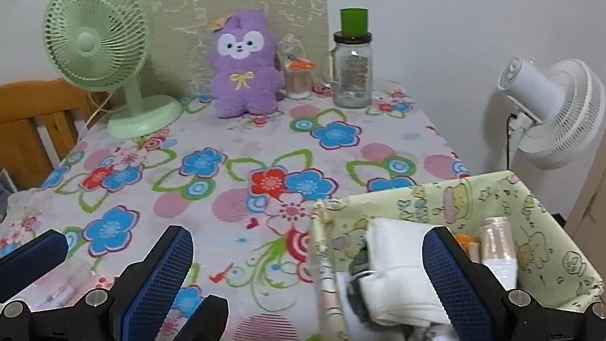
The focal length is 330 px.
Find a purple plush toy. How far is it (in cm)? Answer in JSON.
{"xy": [246, 82], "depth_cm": 58.6}
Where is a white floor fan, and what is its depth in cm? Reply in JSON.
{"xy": [559, 101], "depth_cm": 57.3}
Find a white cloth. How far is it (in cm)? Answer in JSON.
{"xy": [398, 293], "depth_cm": 18.8}
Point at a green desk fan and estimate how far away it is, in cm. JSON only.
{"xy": [97, 27], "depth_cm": 41.9}
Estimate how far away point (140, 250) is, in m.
0.329
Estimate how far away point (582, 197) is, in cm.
95.1
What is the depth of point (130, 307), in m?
0.068
